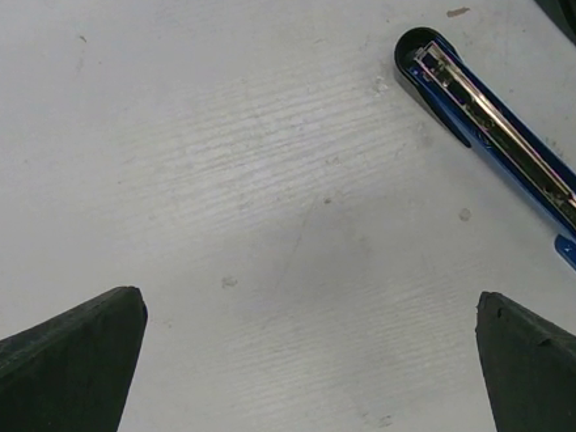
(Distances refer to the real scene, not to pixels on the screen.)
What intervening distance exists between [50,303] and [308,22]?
213 mm

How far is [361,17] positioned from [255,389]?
216 millimetres

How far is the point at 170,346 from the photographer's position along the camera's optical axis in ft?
1.070

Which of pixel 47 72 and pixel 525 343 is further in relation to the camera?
pixel 47 72

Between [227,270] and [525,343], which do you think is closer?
[525,343]

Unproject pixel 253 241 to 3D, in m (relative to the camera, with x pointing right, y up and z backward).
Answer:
(-0.019, -0.014, -0.319)

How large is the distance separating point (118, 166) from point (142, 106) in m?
0.036

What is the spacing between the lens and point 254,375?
32.4 centimetres

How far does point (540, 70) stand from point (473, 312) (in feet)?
0.456

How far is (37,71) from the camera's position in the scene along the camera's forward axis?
321mm

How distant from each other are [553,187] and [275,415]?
198 mm

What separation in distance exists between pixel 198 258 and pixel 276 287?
0.154ft

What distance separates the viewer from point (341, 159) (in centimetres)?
31.3

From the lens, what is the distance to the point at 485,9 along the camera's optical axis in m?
0.303

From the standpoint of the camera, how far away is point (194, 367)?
1.071ft

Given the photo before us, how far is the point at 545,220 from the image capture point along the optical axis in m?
0.308

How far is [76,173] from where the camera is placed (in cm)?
32.3

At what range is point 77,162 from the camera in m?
0.323

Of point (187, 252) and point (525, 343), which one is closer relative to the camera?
point (525, 343)

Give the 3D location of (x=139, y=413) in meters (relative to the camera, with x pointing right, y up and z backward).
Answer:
(-0.086, -0.114, -0.330)

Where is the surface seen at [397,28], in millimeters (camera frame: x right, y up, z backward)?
(60, 102, -307)
